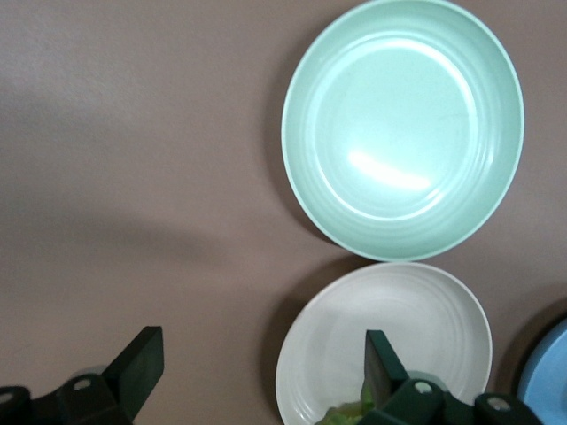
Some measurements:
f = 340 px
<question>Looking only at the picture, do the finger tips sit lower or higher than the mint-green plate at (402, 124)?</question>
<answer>lower</answer>
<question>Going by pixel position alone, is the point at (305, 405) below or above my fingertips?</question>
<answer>below</answer>
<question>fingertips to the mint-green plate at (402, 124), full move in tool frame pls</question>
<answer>right 10.5 centimetres, up 12.7 centimetres and forward 12.7 centimetres</answer>
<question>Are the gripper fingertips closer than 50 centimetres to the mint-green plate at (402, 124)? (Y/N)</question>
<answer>Y</answer>
